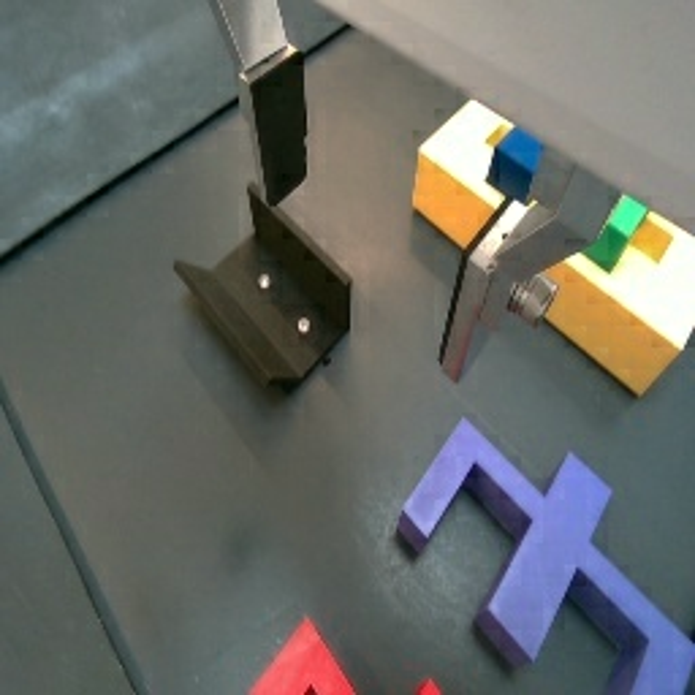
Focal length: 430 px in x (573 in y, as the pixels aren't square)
Query: What's the distance from my viewpoint to the black fixture at x=267, y=294?
(A) 37cm
(B) 21cm
(C) 12cm
Result: (A) 37cm
Query: Which object, point x=337, y=85 or point x=433, y=471, has more distance to the camera?
(A) point x=433, y=471
(B) point x=337, y=85
Result: (B) point x=337, y=85
Query: Depth-wise, point x=422, y=264 or point x=36, y=452: which comes first?
(A) point x=422, y=264
(B) point x=36, y=452
Result: (B) point x=36, y=452
Query: Check whether the distance from the camera to point x=685, y=433 is below 49cm.
(A) No
(B) Yes
Result: (B) Yes
Query: does point x=381, y=606 sit further than 60cm away from the lens
(A) Yes
(B) No
Result: (B) No
Query: What depth does the camera see point x=595, y=601 at?
(A) 37cm
(B) 25cm
Result: (B) 25cm
Query: Quick check: how far is point x=685, y=433 from point x=381, y=606?
(A) 149cm
(B) 25cm
(C) 82cm
(D) 46cm
Result: (B) 25cm
